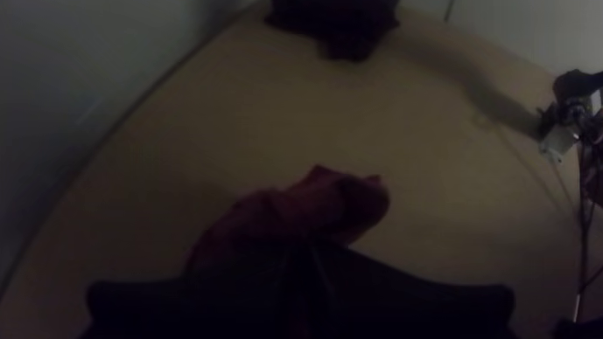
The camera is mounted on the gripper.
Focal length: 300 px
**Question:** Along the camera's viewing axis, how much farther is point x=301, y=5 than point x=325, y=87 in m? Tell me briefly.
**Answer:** Point x=301, y=5 is 0.086 m farther back.

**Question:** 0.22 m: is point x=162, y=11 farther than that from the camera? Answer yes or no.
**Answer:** Yes

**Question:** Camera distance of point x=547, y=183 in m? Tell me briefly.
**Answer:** Estimated at 0.370 m.

